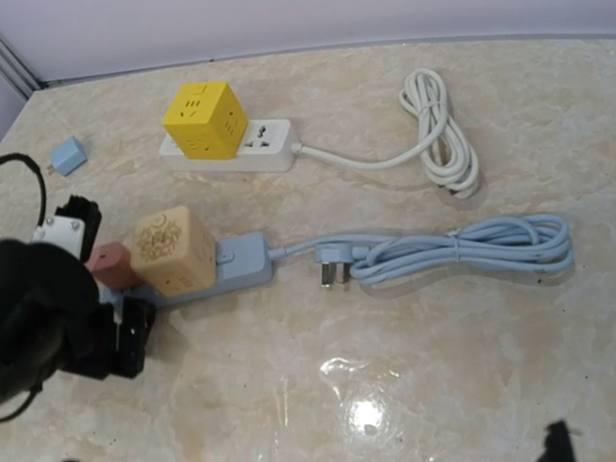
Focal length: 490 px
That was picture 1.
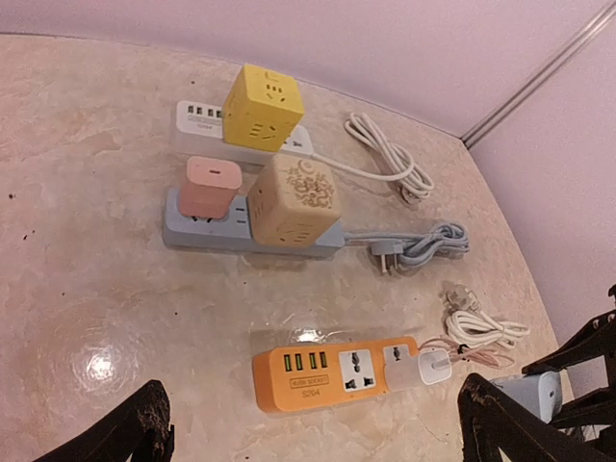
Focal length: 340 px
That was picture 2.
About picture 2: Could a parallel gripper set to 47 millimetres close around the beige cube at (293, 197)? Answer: no
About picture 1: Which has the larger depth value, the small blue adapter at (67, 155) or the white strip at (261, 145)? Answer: the small blue adapter
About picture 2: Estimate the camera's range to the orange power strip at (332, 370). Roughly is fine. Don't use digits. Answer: two hundred fifty-two millimetres
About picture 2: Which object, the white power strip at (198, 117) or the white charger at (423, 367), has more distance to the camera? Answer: the white power strip
